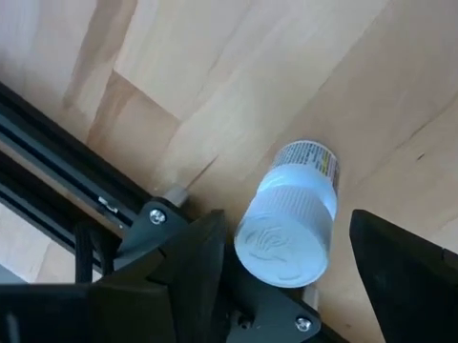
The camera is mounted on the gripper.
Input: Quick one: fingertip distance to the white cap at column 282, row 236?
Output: My estimate: 0.6 centimeters.
